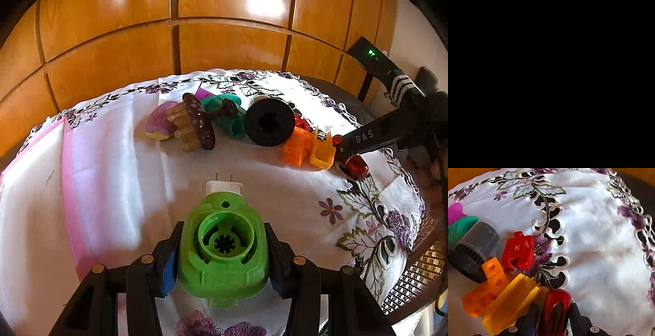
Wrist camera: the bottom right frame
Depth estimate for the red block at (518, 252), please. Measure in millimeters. Approx. 127 mm.
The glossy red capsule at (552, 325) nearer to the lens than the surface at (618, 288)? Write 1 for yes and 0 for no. 1
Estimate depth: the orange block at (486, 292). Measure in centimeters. Approx. 10.2 cm.
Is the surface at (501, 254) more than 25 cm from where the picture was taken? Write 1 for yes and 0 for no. 0
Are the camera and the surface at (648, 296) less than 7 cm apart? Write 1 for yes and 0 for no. 0
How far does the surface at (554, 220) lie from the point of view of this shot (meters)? Approx. 0.167 m.
